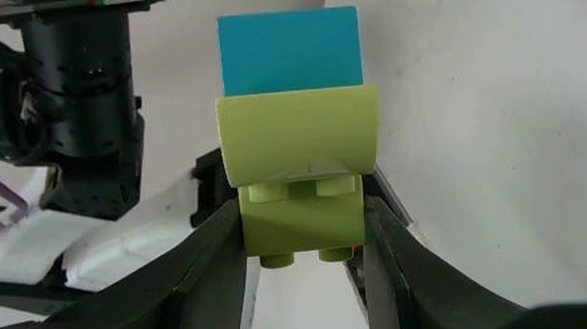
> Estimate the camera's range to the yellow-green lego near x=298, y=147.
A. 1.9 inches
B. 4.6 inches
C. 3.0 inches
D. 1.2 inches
B.
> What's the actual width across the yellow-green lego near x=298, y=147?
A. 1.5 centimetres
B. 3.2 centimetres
B.
